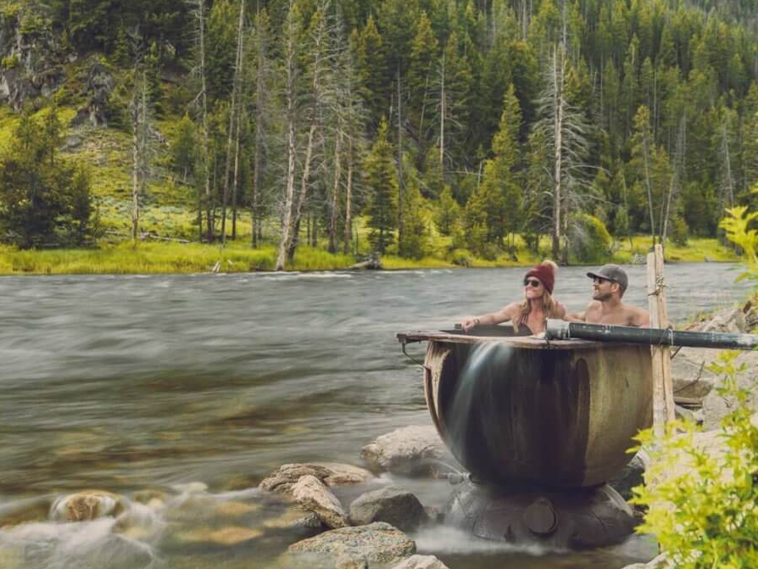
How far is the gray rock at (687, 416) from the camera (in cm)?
850.0
